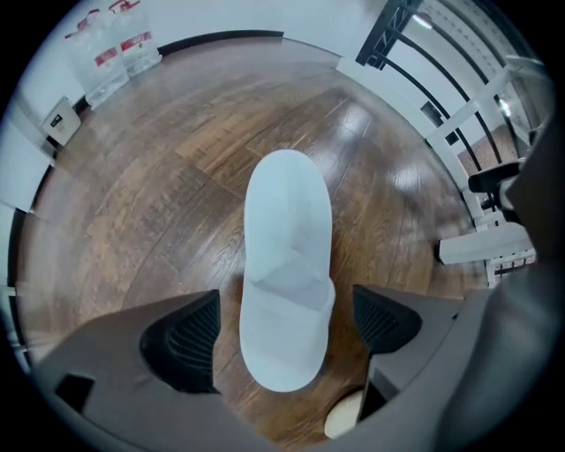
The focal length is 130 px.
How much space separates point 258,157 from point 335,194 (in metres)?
0.142

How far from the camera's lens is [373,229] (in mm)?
207

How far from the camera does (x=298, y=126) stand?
0.792 ft

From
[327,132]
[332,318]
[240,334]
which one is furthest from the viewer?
[327,132]

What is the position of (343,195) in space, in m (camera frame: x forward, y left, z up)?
(0.213, -0.103, 0.051)

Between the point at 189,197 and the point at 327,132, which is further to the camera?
the point at 327,132

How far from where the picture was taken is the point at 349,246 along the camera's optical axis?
0.194 metres

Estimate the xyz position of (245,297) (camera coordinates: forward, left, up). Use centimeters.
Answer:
(14.9, 4.6, -8.8)

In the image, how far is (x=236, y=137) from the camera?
0.683 ft

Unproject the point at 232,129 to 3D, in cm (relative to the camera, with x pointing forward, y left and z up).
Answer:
(21.2, 9.6, 18.2)

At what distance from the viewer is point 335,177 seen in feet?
0.728

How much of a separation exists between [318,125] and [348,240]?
0.255 metres

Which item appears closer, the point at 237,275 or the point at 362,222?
the point at 237,275

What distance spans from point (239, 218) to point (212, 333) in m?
0.137

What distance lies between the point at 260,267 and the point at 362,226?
6.84 inches

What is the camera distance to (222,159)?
192 mm

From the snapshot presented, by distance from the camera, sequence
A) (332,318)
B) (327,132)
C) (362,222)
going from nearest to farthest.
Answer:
(332,318)
(362,222)
(327,132)

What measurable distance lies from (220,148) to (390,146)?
0.449 m

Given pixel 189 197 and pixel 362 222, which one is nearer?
pixel 189 197

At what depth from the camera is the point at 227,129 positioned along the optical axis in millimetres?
210

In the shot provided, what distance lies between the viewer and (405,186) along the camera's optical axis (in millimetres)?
263

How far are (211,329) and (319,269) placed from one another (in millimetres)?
144

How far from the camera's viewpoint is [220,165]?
18.9cm
